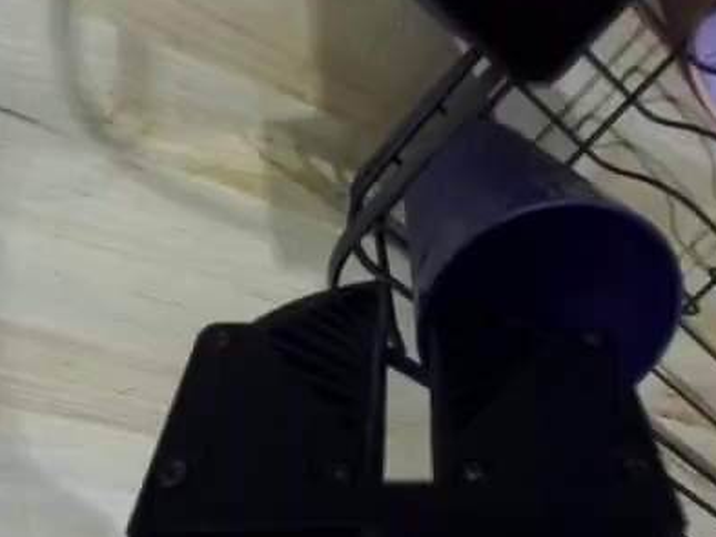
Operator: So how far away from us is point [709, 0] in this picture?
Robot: 267 mm
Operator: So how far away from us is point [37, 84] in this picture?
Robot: 251 mm
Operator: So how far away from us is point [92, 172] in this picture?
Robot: 269 mm
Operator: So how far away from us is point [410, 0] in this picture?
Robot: 253 mm
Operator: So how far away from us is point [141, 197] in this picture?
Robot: 277 mm
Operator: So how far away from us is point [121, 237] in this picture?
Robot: 284 mm
